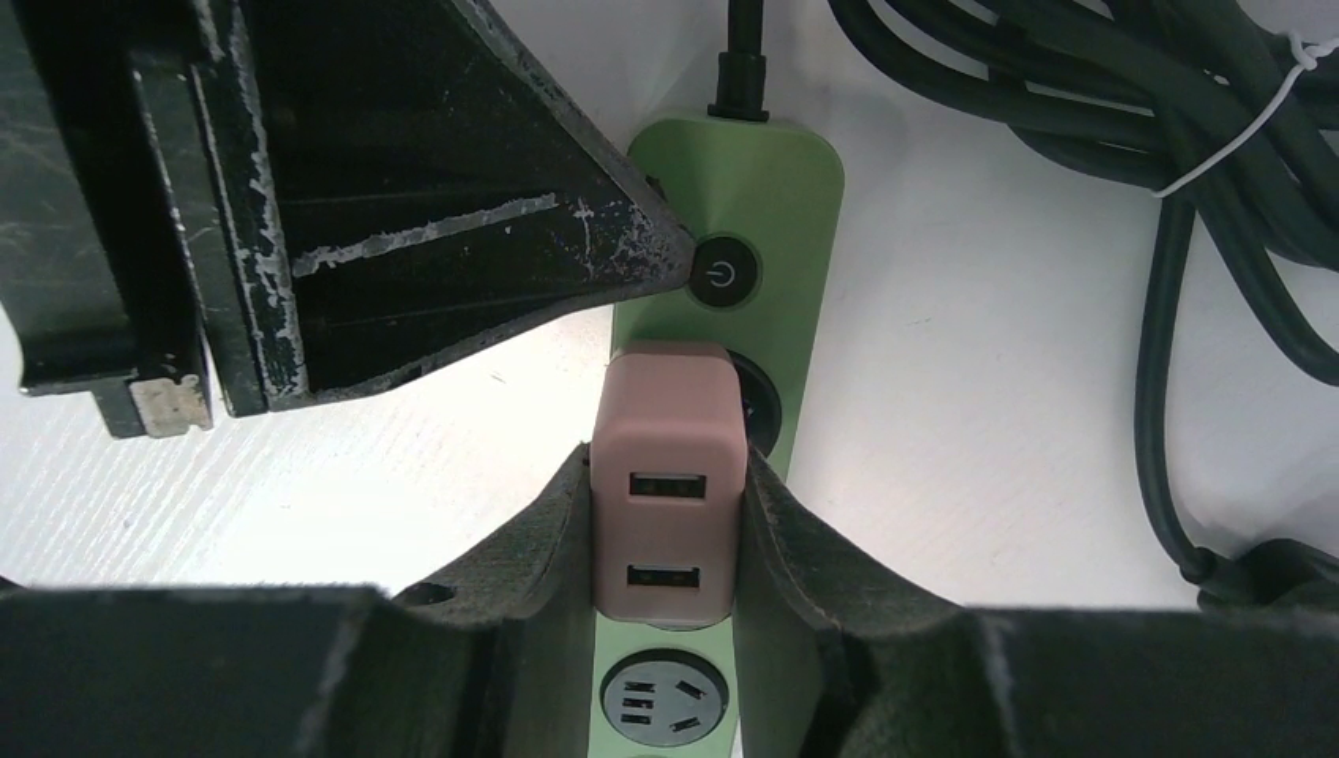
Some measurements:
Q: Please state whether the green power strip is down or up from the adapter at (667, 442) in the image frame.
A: up
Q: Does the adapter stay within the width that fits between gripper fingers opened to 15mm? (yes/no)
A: no
